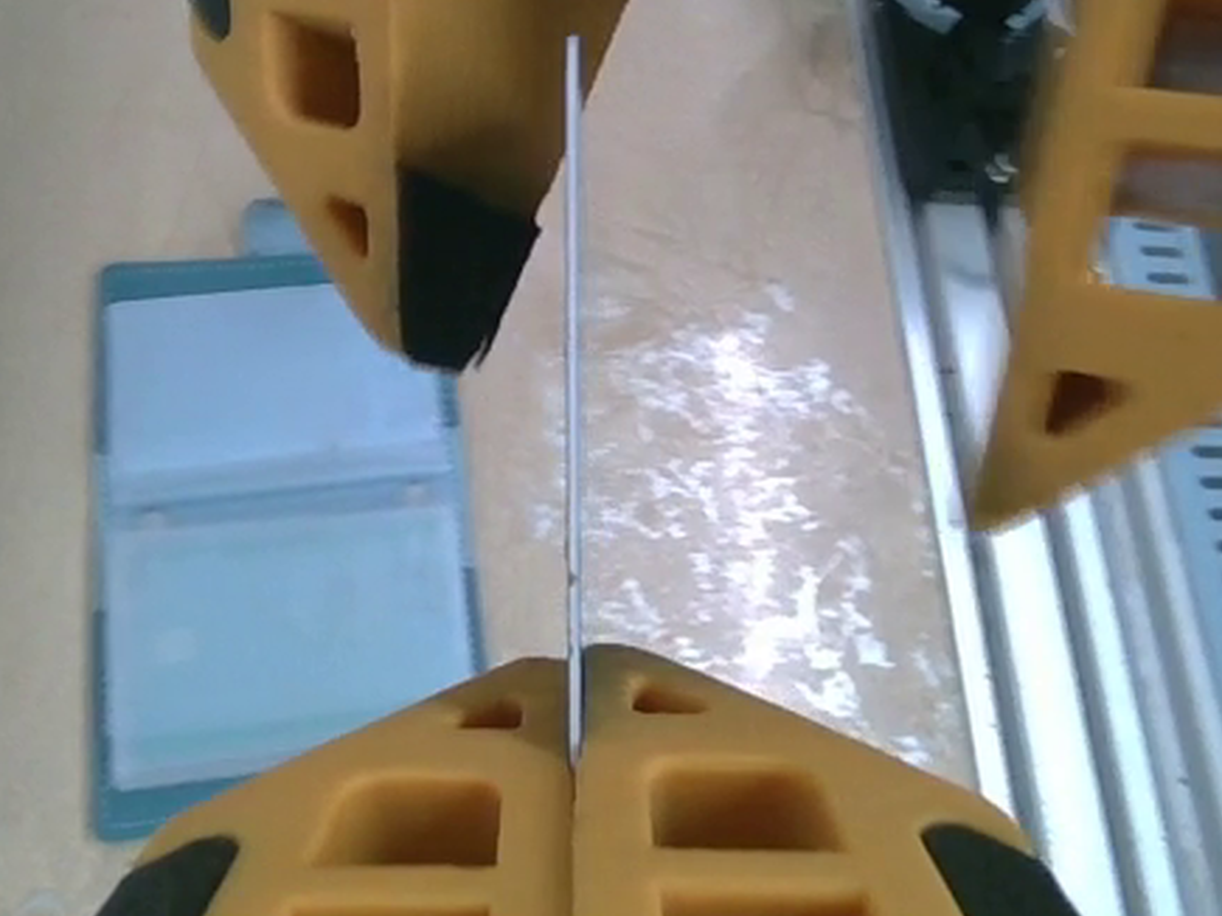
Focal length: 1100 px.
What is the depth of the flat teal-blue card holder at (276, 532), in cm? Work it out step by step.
Actual size ≈ 10.5 cm
Opposite edges: (94, 521), (470, 521)
Size in the image = 470 - 94 = 376 px
Distance from the camera = focal length * actual size / size in the image = 1100 * 10.5 / 376 = 30.7 cm
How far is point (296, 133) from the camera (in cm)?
10.1
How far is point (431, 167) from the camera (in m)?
0.100
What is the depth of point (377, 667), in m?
0.300
